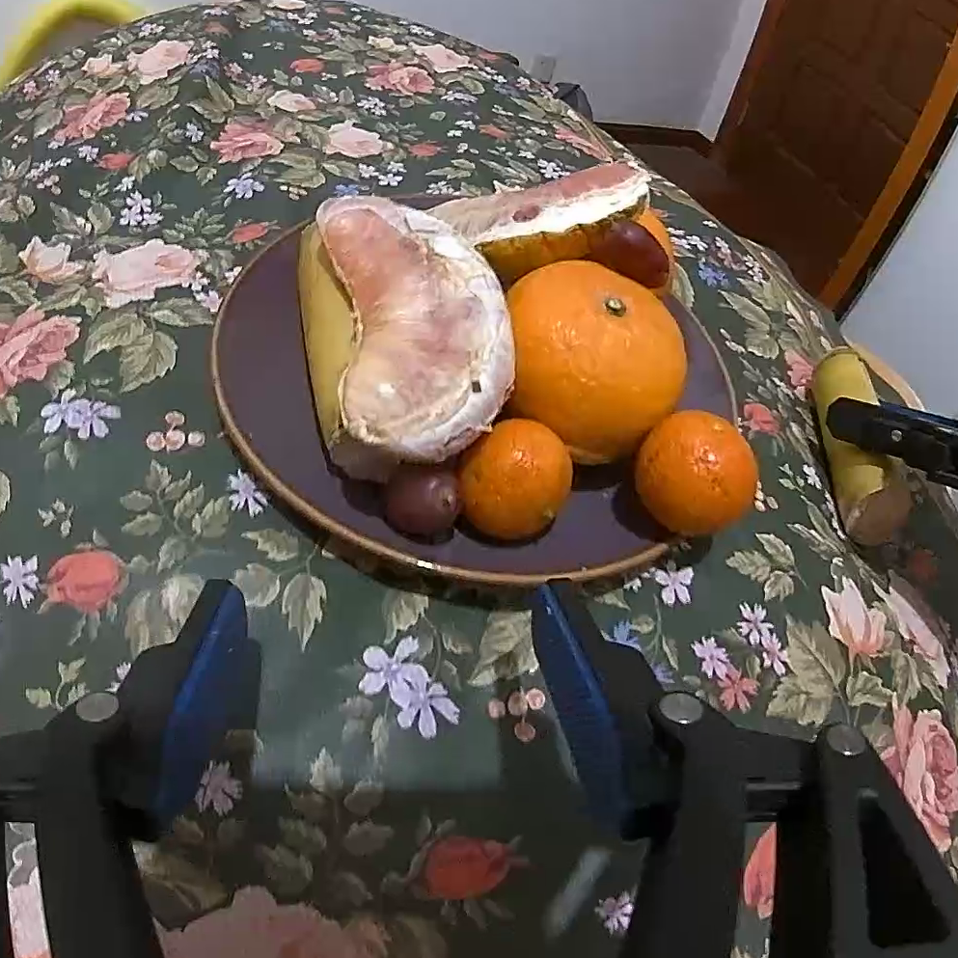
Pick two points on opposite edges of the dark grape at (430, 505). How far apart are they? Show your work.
Actual span ≈ 2.0 cm
Opposite edges: (384, 505), (460, 505)
Span in pixels = 460 - 384 = 76 px
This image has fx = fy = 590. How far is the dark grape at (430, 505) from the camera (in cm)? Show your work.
Distance from the camera = focal length × actual span / span in pixels = 590 × 2.0 / 76 = 15.5 cm
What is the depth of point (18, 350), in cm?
20.4
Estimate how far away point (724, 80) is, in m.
1.673
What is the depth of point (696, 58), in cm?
160.7
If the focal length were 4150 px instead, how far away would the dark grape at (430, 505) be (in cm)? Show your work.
Distance from the camera = focal length × actual span / span in pixels = 4150 × 2.0 / 76 = 109.2 cm
